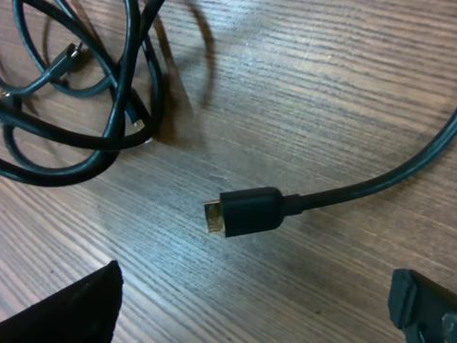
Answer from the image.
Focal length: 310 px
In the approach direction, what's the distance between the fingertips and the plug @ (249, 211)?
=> 1.0 in
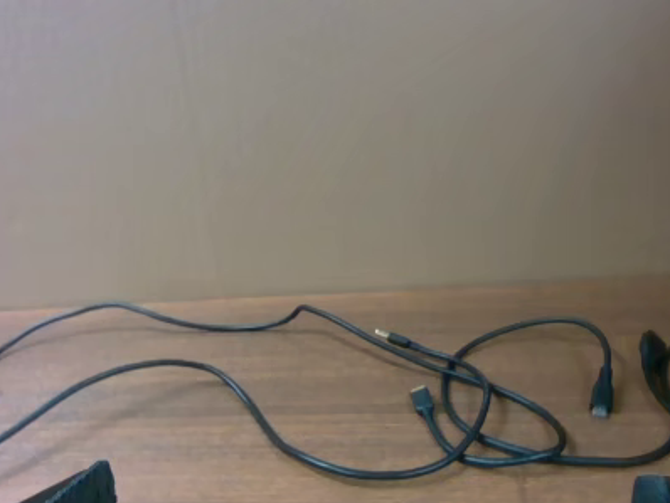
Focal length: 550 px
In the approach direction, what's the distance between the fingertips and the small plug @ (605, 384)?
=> 11.0 in
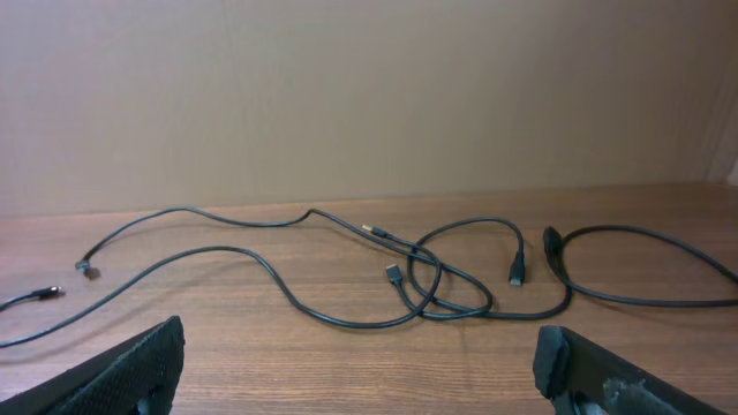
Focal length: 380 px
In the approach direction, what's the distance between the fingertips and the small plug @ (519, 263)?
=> 11.0 in
